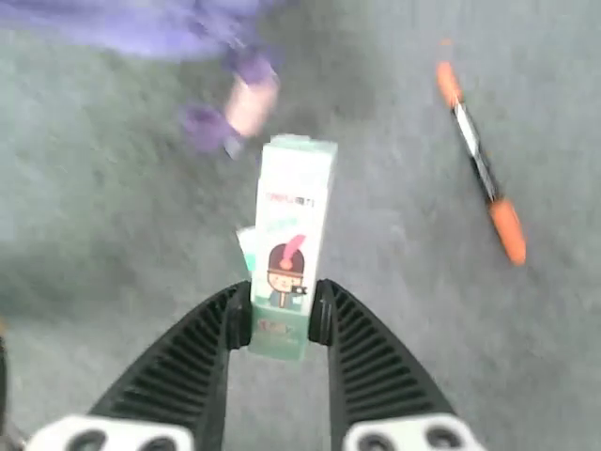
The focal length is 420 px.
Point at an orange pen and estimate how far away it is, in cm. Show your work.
Pixel: (501, 210)
Edge pixels: (441, 63), (523, 263)
Apparent size = √((523 − 441)² + (263 − 63)²) = 216 px
True size ≈ 15.4 cm
Distance from the camera = focal length × true size / apparent size = 420 × 15.4 / 216 = 29.9 cm
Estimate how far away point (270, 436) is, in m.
0.284
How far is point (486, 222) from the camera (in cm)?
30.5
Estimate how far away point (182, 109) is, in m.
0.287
